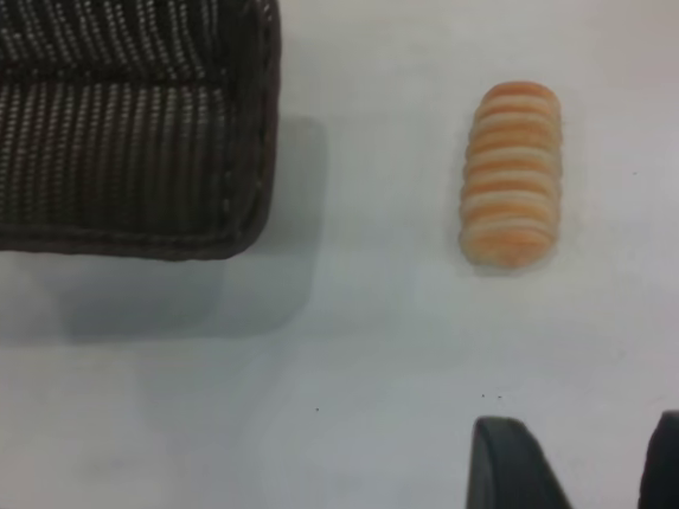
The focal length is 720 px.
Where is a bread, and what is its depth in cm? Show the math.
Pixel: (512, 174)
Edge pixels: (462, 173), (561, 177)
Size in pixels = √((561 - 462)² + (177 - 173)²) = 99 px
Actual size ≈ 6.5 cm
Distance from the camera = focal length × actual size / size in pixels = 720 × 6.5 / 99 = 47.3 cm
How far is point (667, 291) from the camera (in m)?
0.45
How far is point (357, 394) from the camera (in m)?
0.46
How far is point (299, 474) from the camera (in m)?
0.45
